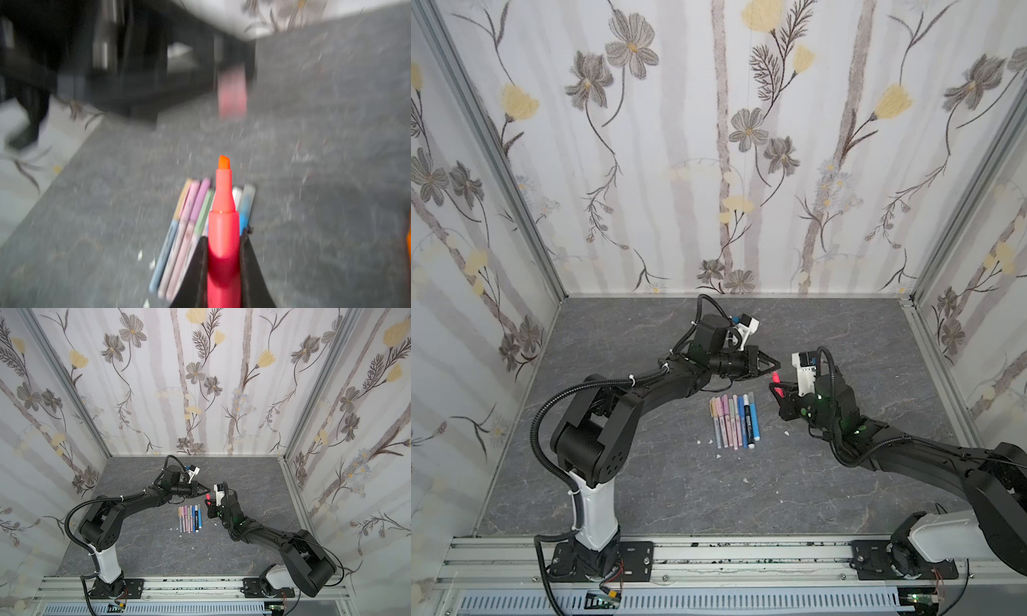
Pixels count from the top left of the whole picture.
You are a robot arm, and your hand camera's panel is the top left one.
Q1. What's the range from the camera to the bare-tipped red pen at pixel (223,202) (centimeters)? Digits only.
A1. 8.0

Q2. Compared with the point at (182,89), is the point at (63,150) farther from the camera? True or false?
A2. True.

Q3. quick check: the point at (309,123) or the point at (71,41) closer to cam?
A3. point at (71,41)

